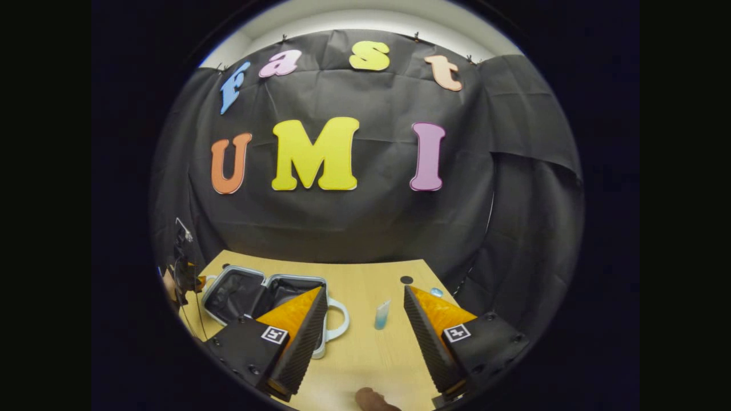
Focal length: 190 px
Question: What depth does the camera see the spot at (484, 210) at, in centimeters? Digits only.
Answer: 83.6

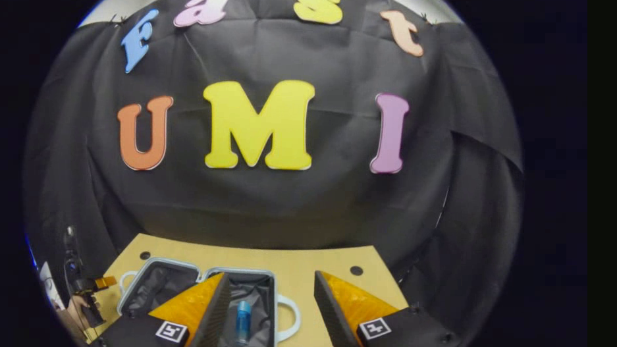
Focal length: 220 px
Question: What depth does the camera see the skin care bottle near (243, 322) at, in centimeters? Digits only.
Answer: 39.4

